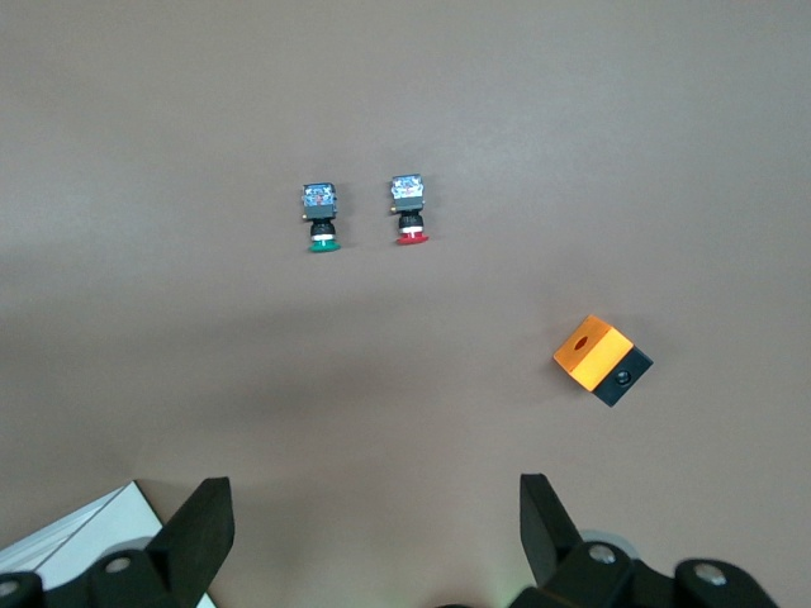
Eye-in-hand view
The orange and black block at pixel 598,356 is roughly nine centimetres across.
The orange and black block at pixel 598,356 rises eight centimetres from the table.
